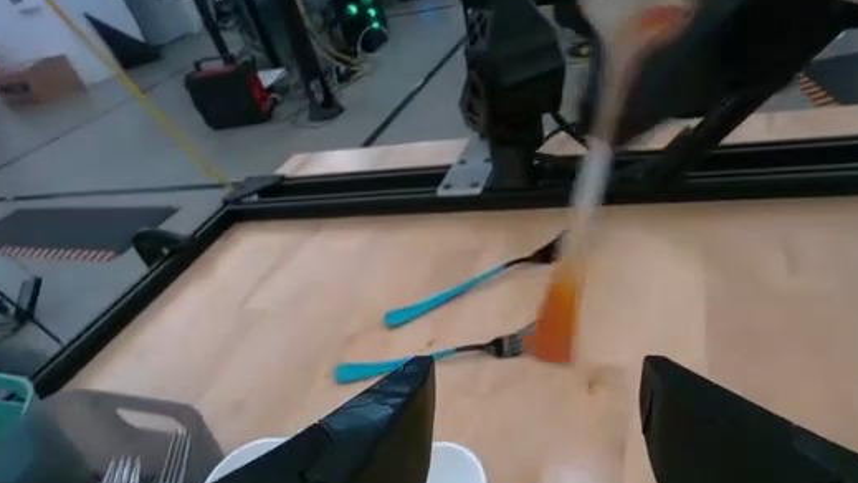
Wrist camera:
To get my fingers lined up with the teal bin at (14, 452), which way and how far do I move sideways? Answer: Left 29.9 cm.
How far must the arm move sideways so the gripper is aligned with the blue-handled fork at (404, 315)? Answer: Left 8.0 cm.
What's the approach-axis offset to the blue-handled fork at (404, 315) from the fingertips? Answer: 31.7 cm.
Quick one: in the hand's frame, is the teal bin up or down from the tool line, and how far? Answer: Down 14.5 cm.
What's the along-axis gap between the gripper tips and the teal bin? Answer: 17.4 cm.
